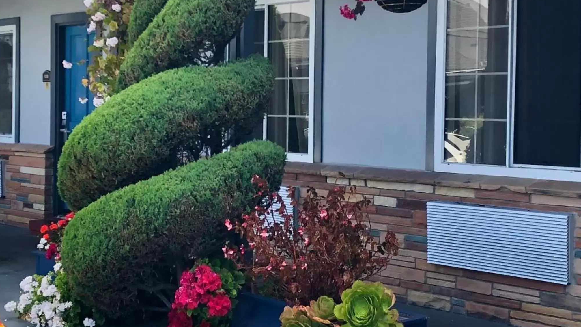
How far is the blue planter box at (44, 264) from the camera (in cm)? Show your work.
Endpoints: (42, 250), (42, 276)
True size ≈ 20.2 cm
Size in the image = 276 − 250 = 26 px
Focal length ≈ 900 px
Distance = focal length × true size / size in the image = 900 × 20.2 / 26 = 699.2 cm
